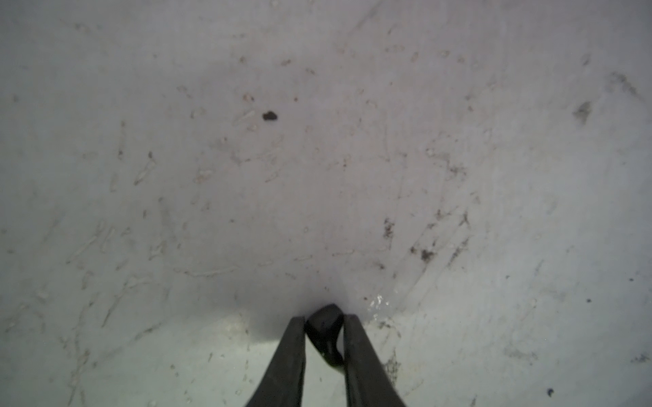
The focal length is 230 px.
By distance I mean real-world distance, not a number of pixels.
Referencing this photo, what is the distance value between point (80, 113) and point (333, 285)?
0.104 m

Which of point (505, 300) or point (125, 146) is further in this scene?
point (505, 300)

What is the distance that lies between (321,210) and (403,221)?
3.5 cm

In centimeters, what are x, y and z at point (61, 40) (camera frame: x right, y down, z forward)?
(-7.9, -4.5, 6.9)

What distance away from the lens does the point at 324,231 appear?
0.299ft

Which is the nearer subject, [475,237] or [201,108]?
[201,108]

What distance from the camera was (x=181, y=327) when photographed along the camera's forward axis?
91mm

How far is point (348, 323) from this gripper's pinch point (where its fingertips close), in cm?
1.4

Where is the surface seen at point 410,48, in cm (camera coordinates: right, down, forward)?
(3.2, -5.1, 8.2)

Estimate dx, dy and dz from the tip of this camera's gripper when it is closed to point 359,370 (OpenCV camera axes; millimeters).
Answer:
(10, -5, -30)

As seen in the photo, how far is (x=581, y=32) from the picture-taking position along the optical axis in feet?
0.294

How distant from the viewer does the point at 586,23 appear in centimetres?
8.9

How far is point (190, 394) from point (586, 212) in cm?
19.3

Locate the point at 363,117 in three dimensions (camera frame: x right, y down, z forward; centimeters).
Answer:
(1.5, -2.8, 8.5)

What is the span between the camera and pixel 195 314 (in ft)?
0.297

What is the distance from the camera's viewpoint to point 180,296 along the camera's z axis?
8.8cm

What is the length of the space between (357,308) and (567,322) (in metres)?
0.114

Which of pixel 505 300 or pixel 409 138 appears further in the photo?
pixel 505 300

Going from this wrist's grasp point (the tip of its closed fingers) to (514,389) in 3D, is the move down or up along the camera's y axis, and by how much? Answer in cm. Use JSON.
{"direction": "down", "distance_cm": 4.5}

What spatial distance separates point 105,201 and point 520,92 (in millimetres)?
160

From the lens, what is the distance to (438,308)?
0.345ft

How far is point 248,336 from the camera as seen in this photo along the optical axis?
0.313 feet

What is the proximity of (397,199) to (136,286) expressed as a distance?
0.344ft

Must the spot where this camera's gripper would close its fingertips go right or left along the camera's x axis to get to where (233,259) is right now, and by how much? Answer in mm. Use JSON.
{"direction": "left", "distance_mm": 35}

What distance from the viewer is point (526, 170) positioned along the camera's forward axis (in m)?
0.098
